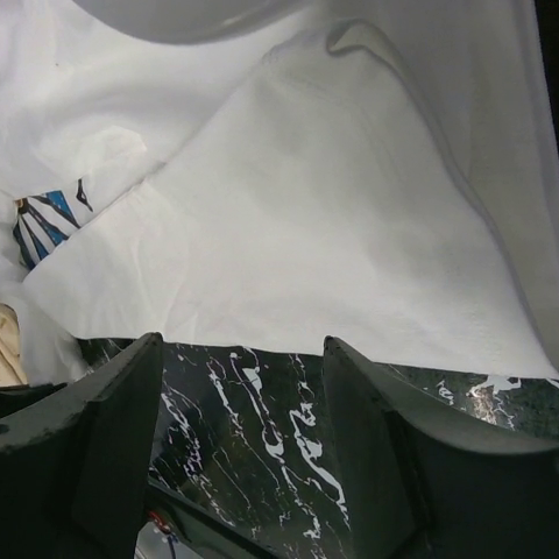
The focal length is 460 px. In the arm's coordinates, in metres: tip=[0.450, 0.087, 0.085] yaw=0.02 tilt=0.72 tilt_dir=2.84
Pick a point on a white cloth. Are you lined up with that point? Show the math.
White cloth: at (327, 238)
Going straight down, the gripper lands at: (348, 250)
Offset right in the picture ≈ -0.010 m
Offset up in the picture ≈ 0.002 m
Picture right, in the arm's axes = (cos(yaw), sin(yaw)) = (cos(0.02), sin(0.02)) = (1.000, 0.020)
Picture up, in the arm's axes = (-sin(yaw), cos(yaw)) = (-0.020, 1.000)
Move = offset right × picture right + offset up × picture up = -0.010 × (1.000, 0.020) + 0.002 × (-0.020, 1.000) = (-0.010, 0.002) m
Goal = tip + move = (0.450, 0.087) + (-0.010, 0.002) = (0.440, 0.089) m
Distance to move = √((-0.010)² + 0.002²) = 0.010 m
Lined up (within 0.02 m)? 0.010 < 0.02, so yes
